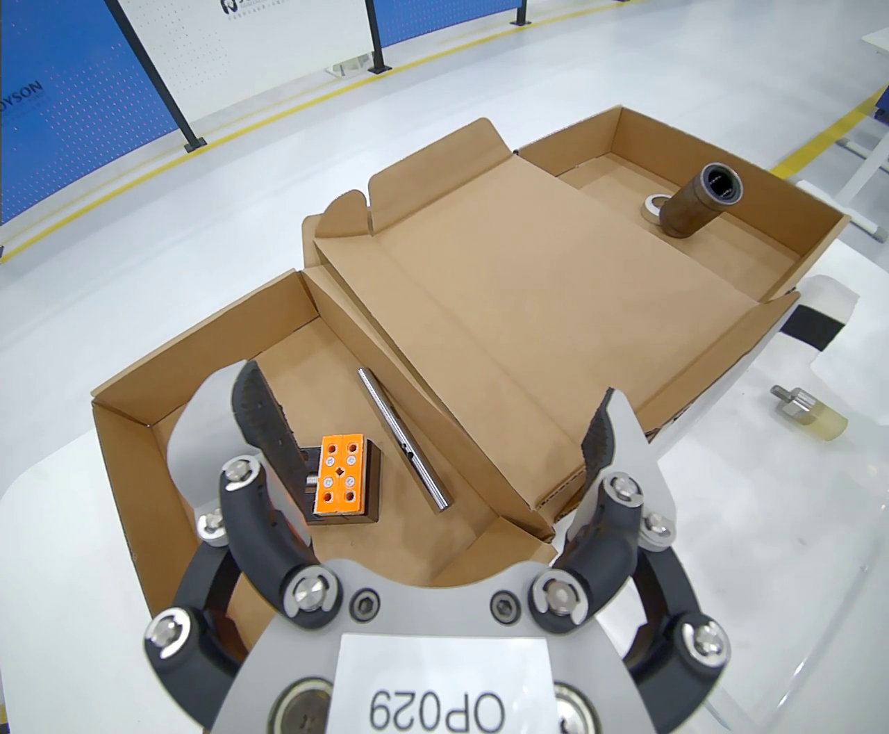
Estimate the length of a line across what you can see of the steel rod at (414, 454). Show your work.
Actual size ≈ 15.2 cm
Edge pixels: (360, 367), (447, 508)
Size in the image = sqrt((447 - 360)^2 + (508 - 367)^2) = 166 px
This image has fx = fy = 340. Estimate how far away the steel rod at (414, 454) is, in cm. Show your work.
Distance from the camera = focal length * actual size / size in the image = 340 * 15.2 / 166 = 31.1 cm
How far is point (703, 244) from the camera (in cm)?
38.8
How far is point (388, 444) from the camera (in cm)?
29.6
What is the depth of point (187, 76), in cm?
194.6
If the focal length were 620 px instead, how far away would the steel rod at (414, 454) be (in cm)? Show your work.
Distance from the camera = focal length * actual size / size in the image = 620 * 15.2 / 166 = 56.8 cm
